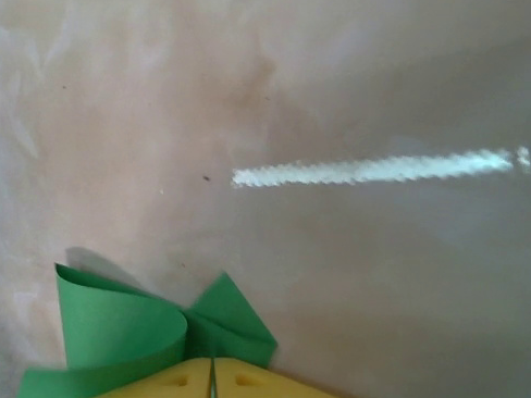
(1) Operator check: the green sheet at (x=125, y=334) left or right of TCP?
Solution: left
(2) Report the distance the green sheet at (x=125, y=334) lies ahead of the fingertips along the gripper's heading.
Solution: 21 mm
